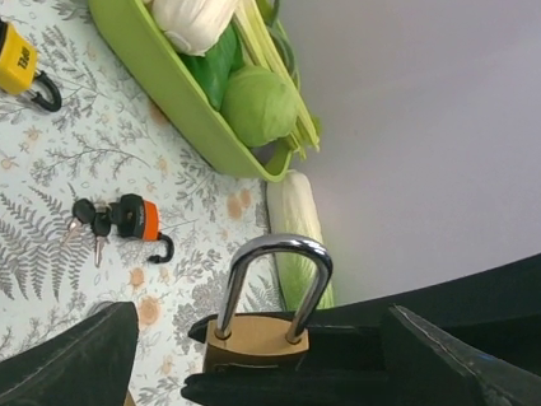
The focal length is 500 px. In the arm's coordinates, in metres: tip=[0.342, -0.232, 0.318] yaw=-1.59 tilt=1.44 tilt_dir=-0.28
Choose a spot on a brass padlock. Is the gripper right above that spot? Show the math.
Brass padlock: pixel (243, 340)
Going straight down, the gripper lands at: (259, 316)
Offset right in the picture ~ -0.001 m
Offset up in the picture ~ -0.007 m
Picture right, in the arm's axes = (cos(yaw), sin(yaw)) = (cos(-1.59), sin(-1.59)) = (-0.019, -1.000)
Picture up, in the arm's axes = (-sin(yaw), cos(yaw)) = (1.000, -0.019)
Move = offset right * picture right + offset up * picture up = -0.001 * (-0.019, -1.000) + (-0.007) * (1.000, -0.019) = (-0.007, 0.001) m
Goal = tip + move = (0.342, -0.232) + (-0.007, 0.001) = (0.335, -0.231) m
Length of the move = sqrt((-0.007)**2 + 0.001**2) = 0.007 m
Lined up (within 0.02 m)? 0.007 < 0.02, so yes
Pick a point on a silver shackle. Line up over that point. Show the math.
Silver shackle: pixel (292, 245)
Going straight down, the gripper lands at: (259, 316)
Offset right in the picture ~ -0.035 m (measured parallel to the ground, though from here the point appears right of the landing spot)
Offset up in the picture ~ 0.004 m
Picture right, in the arm's axes = (cos(yaw), sin(yaw)) = (cos(-1.59), sin(-1.59)) = (-0.019, -1.000)
Picture up, in the arm's axes = (-sin(yaw), cos(yaw)) = (1.000, -0.019)
Move = offset right * picture right + offset up * picture up = -0.035 * (-0.019, -1.000) + 0.004 * (1.000, -0.019) = (0.005, 0.035) m
Goal = tip + move = (0.342, -0.232) + (0.005, 0.035) = (0.347, -0.197) m
Length of the move = sqrt(0.005**2 + 0.035**2) = 0.035 m
Lined up already (within 0.02 m)? 0.035 >= 0.02, so no
